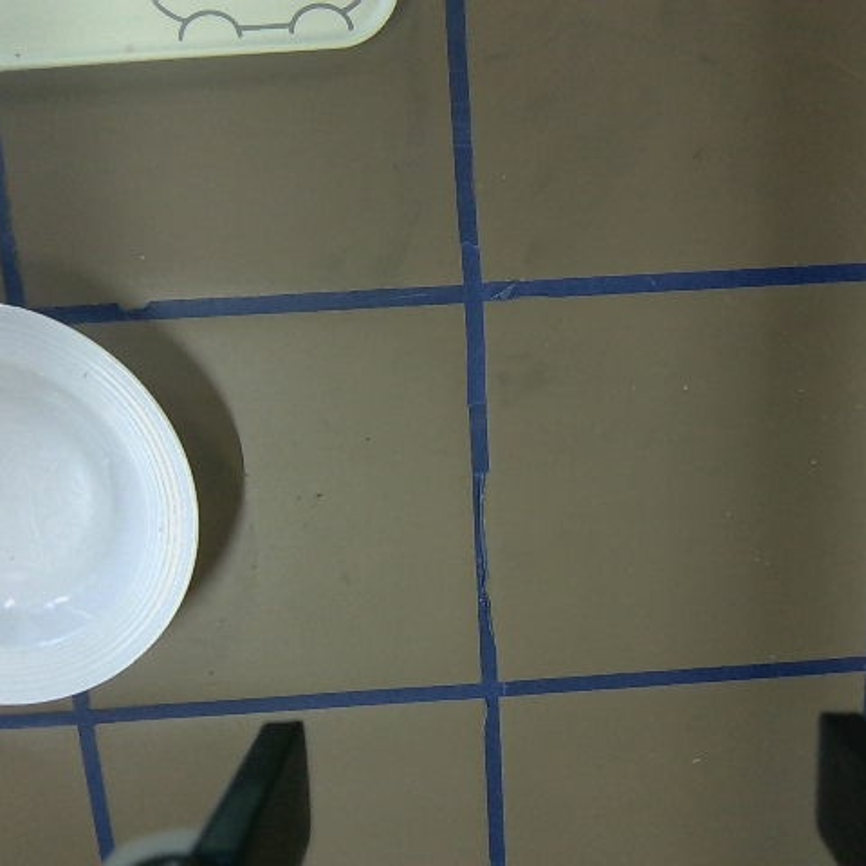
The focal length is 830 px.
Does the empty white round plate at pixel (x=31, y=524) appear on the left or right relative to the tool tip?
=> left
How far forward until the jaws are level with the empty white round plate at pixel (x=31, y=524)?
=> roughly 31.1 centimetres
